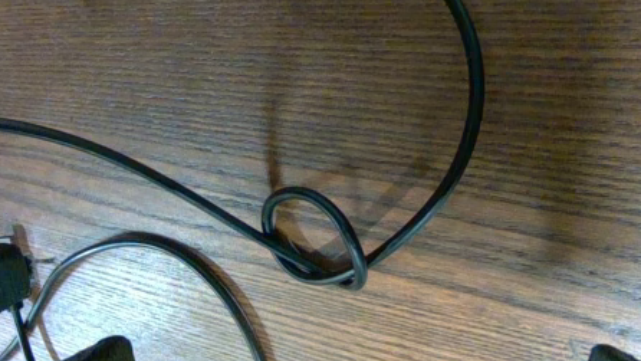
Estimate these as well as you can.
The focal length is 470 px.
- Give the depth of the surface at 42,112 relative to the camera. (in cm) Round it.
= 20
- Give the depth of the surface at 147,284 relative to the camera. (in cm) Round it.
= 19
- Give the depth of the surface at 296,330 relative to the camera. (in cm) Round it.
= 16
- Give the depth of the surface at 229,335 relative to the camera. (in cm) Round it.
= 17
